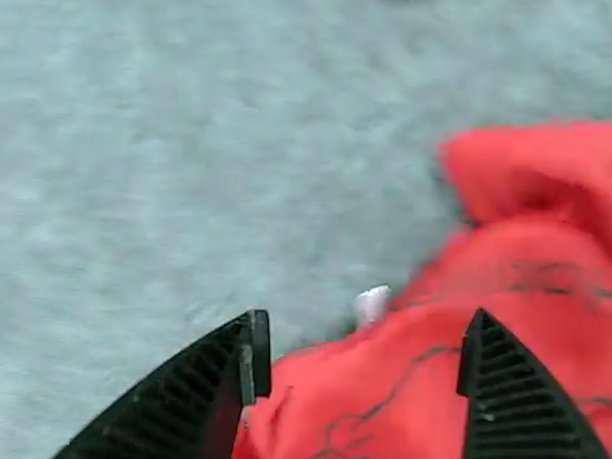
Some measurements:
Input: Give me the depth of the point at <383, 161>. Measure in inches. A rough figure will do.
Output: 10 inches
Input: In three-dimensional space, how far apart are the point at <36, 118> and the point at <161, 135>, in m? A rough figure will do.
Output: 0.05 meters
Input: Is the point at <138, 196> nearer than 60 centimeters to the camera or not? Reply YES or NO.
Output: YES
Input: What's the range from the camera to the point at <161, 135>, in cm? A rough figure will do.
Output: 23 centimeters
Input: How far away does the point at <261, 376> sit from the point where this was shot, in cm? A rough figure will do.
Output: 12 centimeters
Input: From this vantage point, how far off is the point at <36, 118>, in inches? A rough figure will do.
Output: 9 inches
